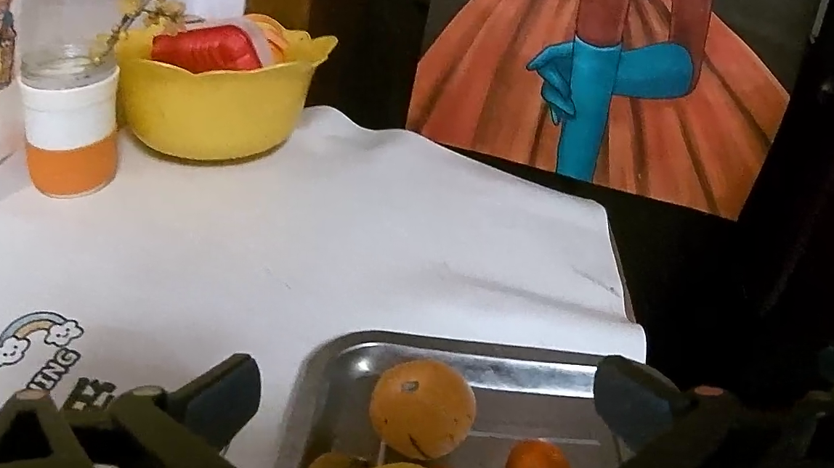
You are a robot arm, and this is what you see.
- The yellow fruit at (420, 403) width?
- 4.6 centimetres
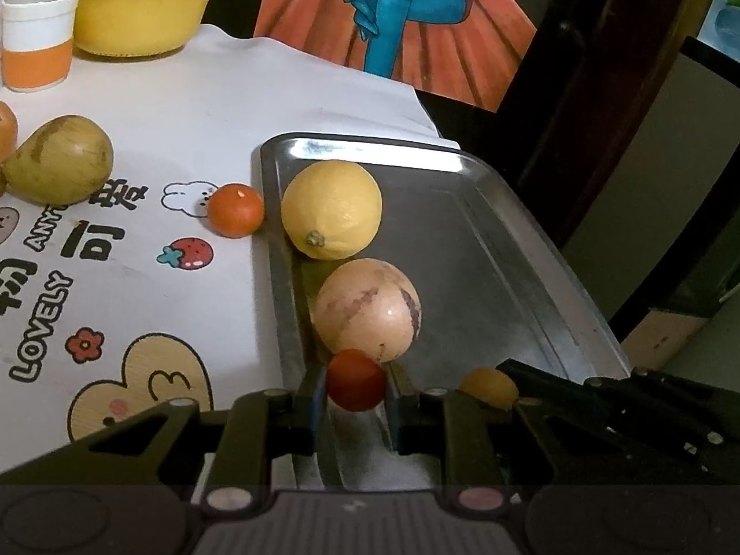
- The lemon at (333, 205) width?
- 5.4 centimetres
